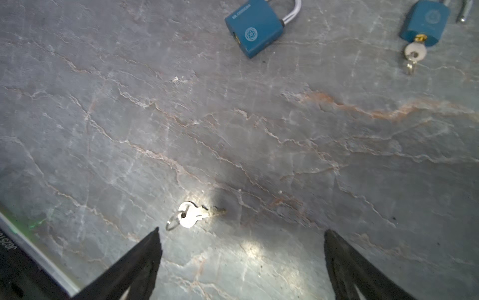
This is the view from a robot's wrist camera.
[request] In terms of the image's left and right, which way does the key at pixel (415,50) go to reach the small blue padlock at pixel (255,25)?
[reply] left
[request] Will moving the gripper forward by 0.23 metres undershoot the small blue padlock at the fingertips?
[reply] No.
